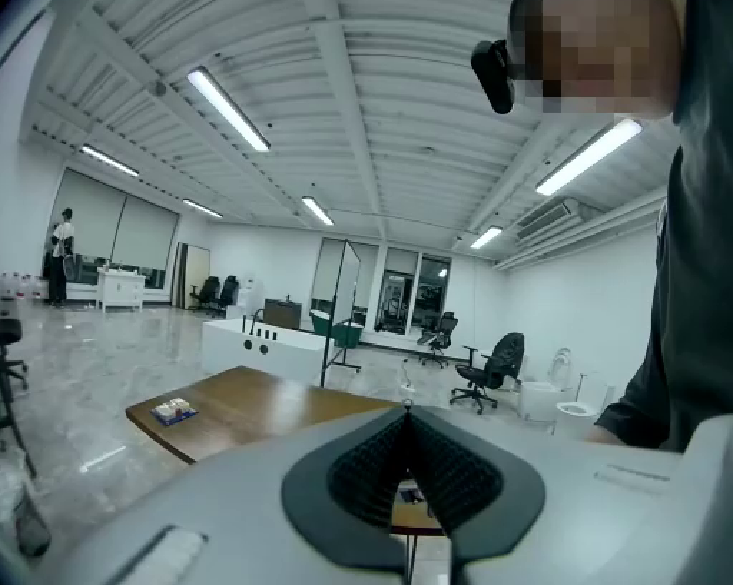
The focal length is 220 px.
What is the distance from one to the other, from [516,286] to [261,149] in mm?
4887

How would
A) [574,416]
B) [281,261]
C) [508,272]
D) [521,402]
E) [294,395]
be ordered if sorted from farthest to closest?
[281,261] → [508,272] → [521,402] → [574,416] → [294,395]

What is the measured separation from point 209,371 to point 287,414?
7.739ft

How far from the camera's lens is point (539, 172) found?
5.578 feet

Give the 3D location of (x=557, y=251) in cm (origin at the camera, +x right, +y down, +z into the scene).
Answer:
(304.1, -71.6, 263.8)

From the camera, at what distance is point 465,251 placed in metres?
4.245

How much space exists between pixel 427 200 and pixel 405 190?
1.351ft

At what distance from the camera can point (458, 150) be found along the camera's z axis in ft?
6.341

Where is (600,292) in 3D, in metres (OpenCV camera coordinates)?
(2.851, -0.028, 1.733)

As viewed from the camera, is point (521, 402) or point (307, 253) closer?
point (521, 402)

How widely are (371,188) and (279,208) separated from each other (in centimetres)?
249.5

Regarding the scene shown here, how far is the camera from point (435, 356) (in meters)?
4.308

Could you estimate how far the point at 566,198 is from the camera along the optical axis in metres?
1.856

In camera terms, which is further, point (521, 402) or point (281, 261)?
point (281, 261)

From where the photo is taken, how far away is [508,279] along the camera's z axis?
4042mm

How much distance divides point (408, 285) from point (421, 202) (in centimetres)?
180.2

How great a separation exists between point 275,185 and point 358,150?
2.220m

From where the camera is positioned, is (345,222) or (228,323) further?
(345,222)

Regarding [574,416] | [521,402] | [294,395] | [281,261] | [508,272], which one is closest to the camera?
[294,395]

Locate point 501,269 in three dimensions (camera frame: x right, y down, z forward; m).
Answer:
(2.891, -0.523, 4.070)

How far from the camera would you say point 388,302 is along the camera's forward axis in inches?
181.85

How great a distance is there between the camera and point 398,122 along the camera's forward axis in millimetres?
1777

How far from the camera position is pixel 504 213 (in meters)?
2.814
